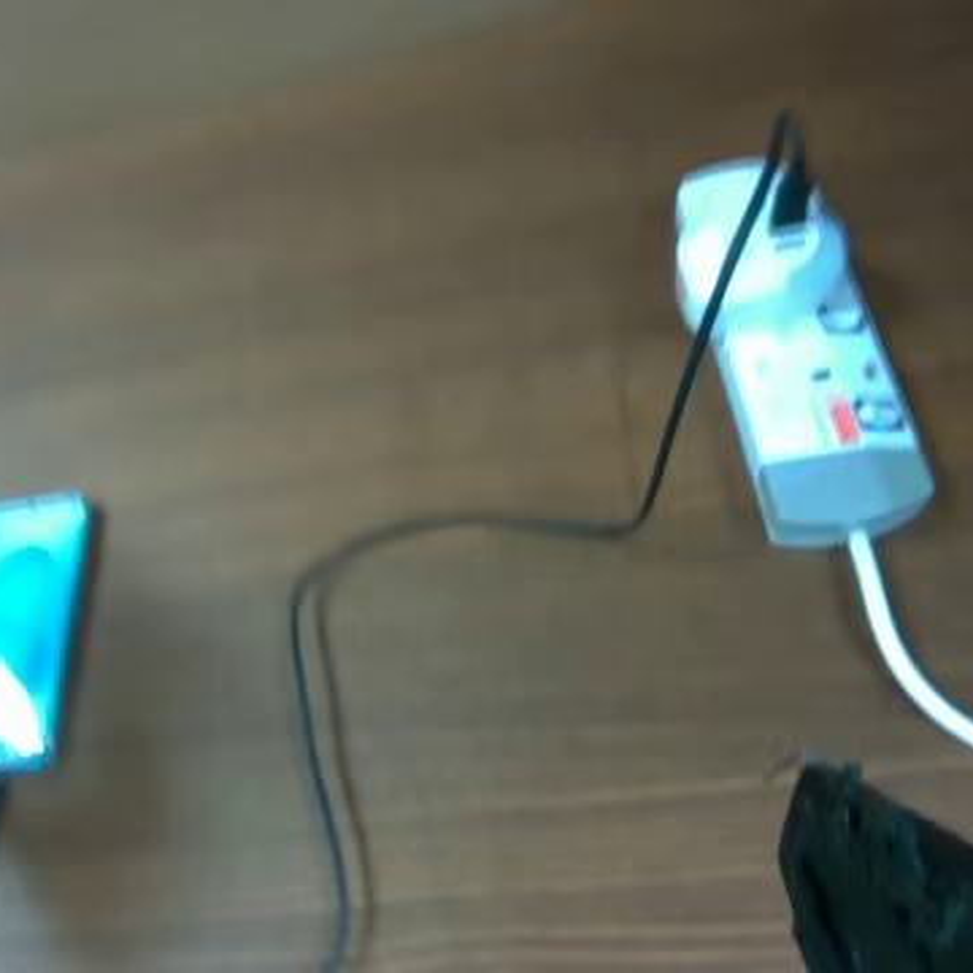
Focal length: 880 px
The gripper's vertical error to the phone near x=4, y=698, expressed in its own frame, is 0.207m down.
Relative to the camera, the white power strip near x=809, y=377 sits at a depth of 0.389m.
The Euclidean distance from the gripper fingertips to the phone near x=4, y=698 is 0.392m.
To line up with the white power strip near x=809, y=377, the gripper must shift right.
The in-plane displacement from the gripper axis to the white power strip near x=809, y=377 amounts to 0.197m to the right and 0.047m down.
